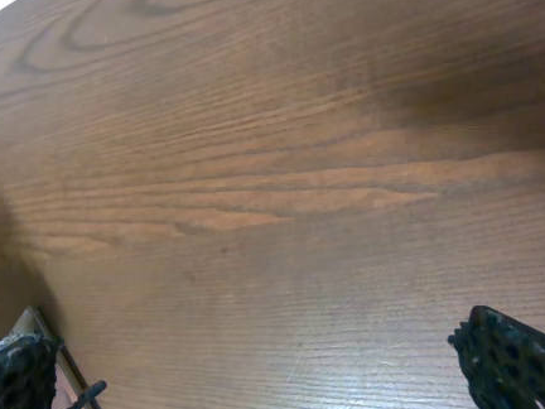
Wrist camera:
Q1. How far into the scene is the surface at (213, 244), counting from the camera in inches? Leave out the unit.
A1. 13.0

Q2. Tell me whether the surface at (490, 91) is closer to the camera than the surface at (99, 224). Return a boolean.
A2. True

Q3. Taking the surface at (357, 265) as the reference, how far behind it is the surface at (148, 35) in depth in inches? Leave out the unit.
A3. 4.7

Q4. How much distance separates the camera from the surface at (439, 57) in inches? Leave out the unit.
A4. 11.1

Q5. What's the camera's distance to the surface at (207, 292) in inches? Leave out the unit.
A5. 12.8

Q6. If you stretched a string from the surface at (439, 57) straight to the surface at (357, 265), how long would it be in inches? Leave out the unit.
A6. 5.9

